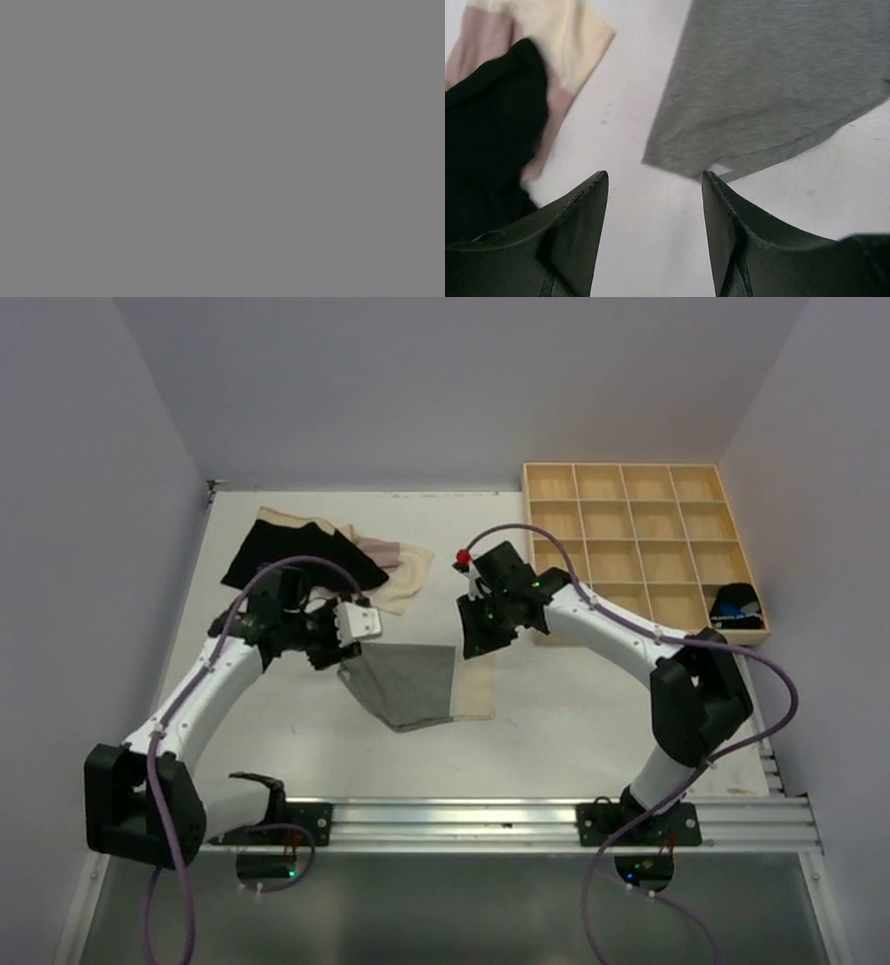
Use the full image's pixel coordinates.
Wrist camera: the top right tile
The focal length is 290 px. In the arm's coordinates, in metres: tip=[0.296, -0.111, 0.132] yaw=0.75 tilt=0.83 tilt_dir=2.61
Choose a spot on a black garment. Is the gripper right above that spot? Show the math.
Black garment: pixel (482, 140)
Where the gripper would land: (701, 148)
Offset right in the image ~ -0.231 m
Offset up in the image ~ 0.000 m
Image right, in the arm's axes = (cos(yaw), sin(yaw)) = (cos(0.75), sin(0.75)) = (0.732, 0.682)
Image up, in the arm's axes = (-sin(yaw), cos(yaw)) = (-0.682, 0.732)
Move = offset right * image right + offset up * image up = -0.231 * (0.732, 0.682) + 0.000 * (-0.682, 0.732) = (-0.169, -0.158) m
Goal = tip + move = (0.296, -0.111) + (-0.169, -0.158) = (0.127, -0.269) m
Length of the move = sqrt((-0.169)**2 + (-0.158)**2) = 0.231 m
Lined up (within 0.02 m)? 0.231 >= 0.02, so no
